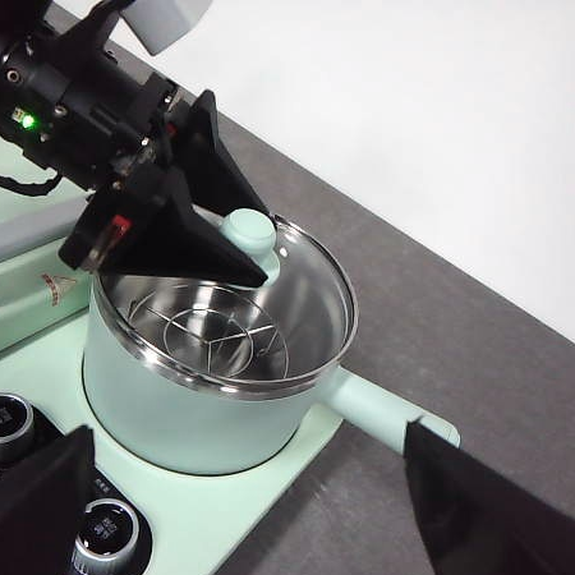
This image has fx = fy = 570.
Determine if the end effector, advanced 10 centimeters along its pointing direction, would still be short of the steel rack at 212,336.
=> yep
Left or right of the claw is the steel rack at 212,336?
=> left
What about the mint-green small steamer at 174,410, within 8 centimeters of the jaw tips?
=> nope
